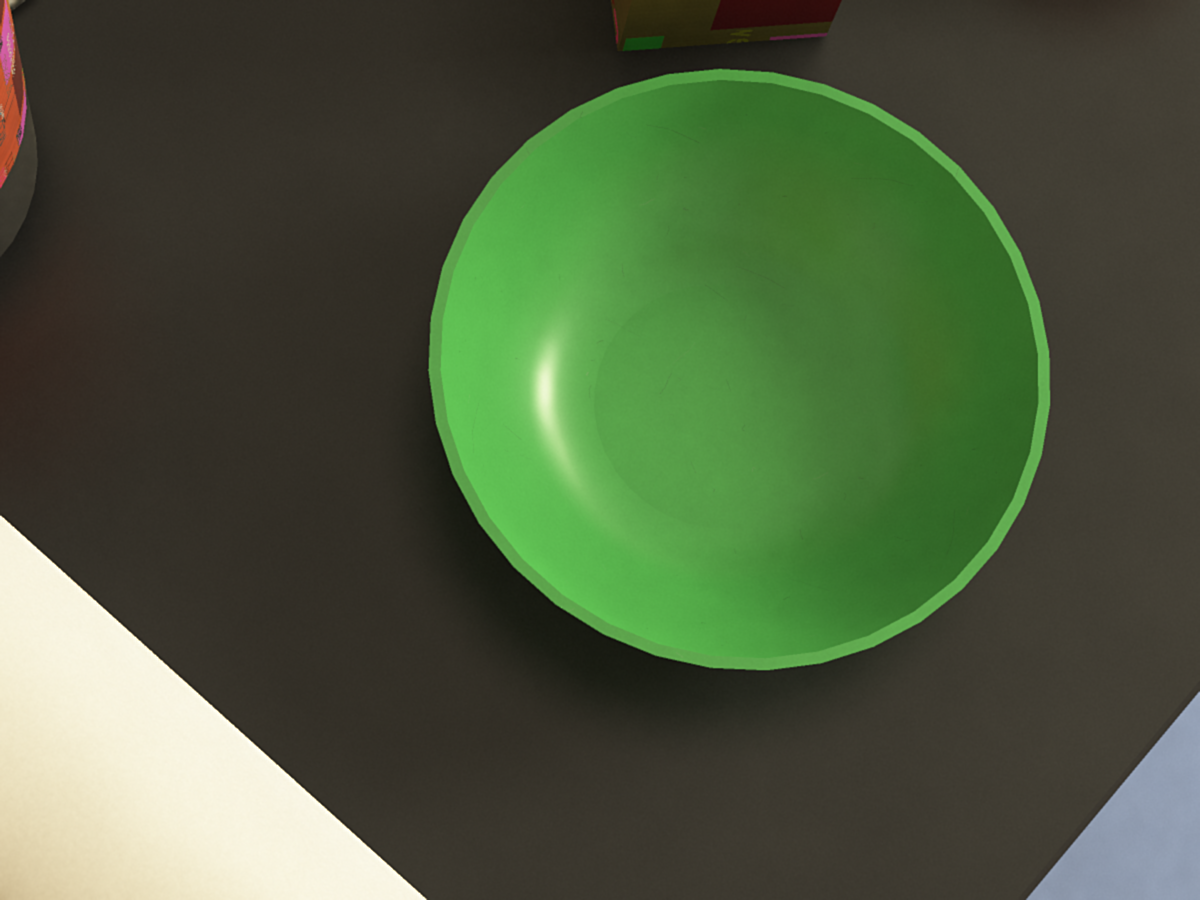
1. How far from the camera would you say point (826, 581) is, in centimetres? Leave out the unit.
78.9
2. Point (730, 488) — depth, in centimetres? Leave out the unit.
80.4
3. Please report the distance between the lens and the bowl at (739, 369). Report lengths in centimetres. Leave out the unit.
81.3
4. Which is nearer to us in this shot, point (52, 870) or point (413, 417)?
point (52, 870)
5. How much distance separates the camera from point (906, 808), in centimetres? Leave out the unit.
79.0
